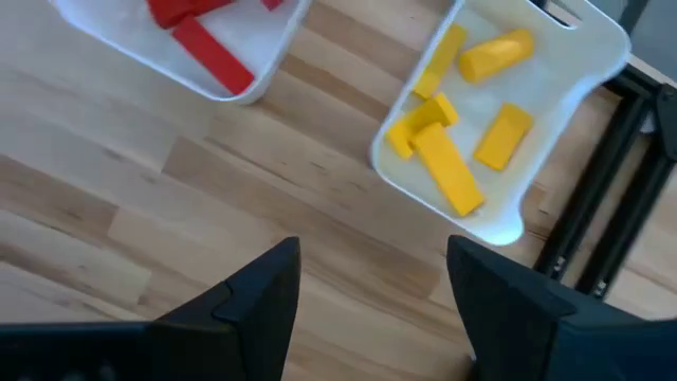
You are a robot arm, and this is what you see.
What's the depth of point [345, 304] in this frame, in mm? 344 mm
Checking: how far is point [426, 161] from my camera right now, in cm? 32.5 cm
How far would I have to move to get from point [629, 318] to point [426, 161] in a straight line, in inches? 10.7 in
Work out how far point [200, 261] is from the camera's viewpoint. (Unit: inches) 12.7 in
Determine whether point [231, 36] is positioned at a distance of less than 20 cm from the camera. no
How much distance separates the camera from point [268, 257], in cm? 9.0 cm
